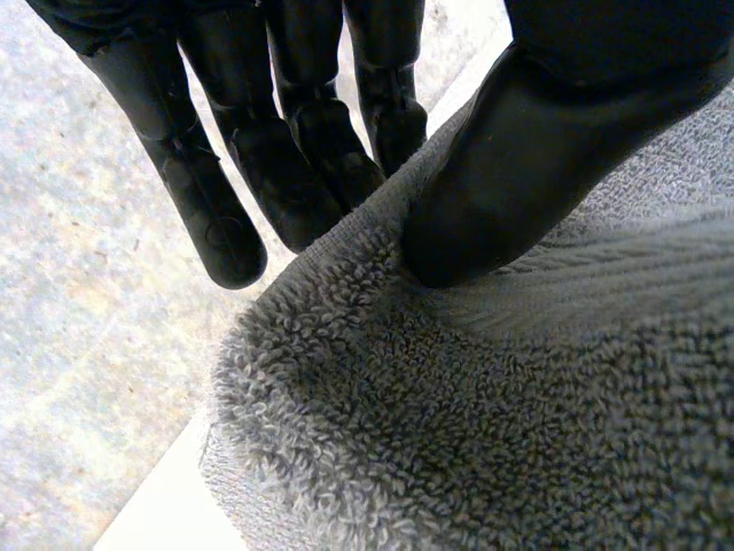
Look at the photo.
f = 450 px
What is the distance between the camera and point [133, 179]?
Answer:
17.0 inches.
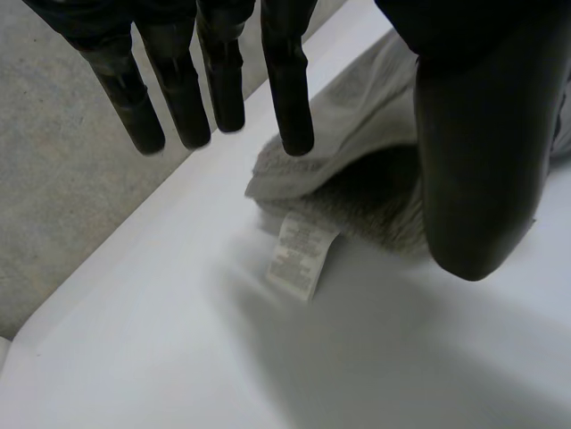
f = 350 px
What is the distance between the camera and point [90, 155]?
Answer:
21.3 inches.
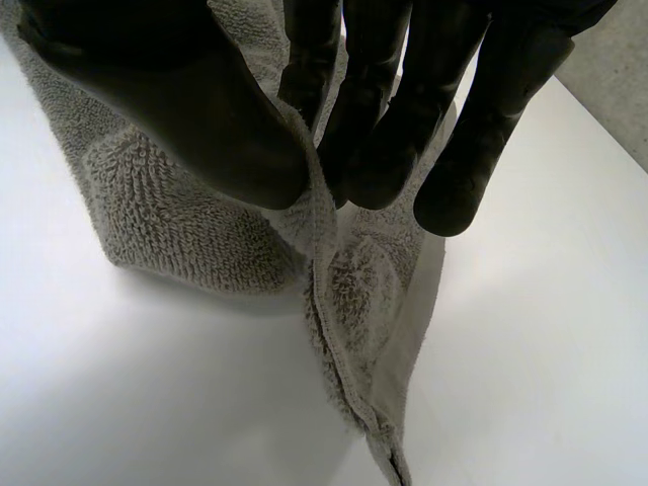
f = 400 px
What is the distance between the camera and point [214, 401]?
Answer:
6.8 inches.
